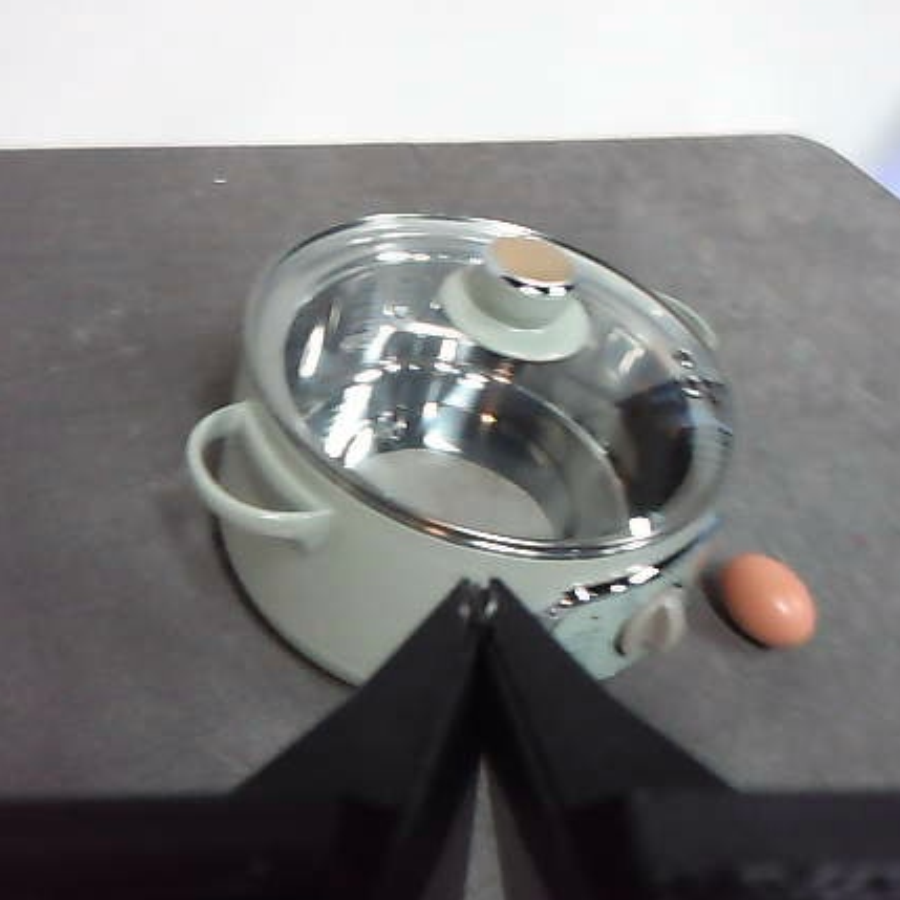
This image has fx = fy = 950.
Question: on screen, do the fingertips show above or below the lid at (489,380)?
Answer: In the image, the fingertips are below the lid at (489,380).

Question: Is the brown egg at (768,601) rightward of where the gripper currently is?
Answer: Yes

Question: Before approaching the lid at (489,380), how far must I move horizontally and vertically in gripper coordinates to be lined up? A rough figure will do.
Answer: It's 6 mm right and 97 mm down.

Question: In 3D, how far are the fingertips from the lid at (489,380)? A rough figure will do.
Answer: I'd put it at 412 mm.

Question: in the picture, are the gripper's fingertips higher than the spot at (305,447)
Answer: No.

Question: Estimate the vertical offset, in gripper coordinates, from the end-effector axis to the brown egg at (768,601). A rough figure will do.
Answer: It's 206 mm down.

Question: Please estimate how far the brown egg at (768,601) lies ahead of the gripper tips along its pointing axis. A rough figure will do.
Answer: 342 mm ahead.

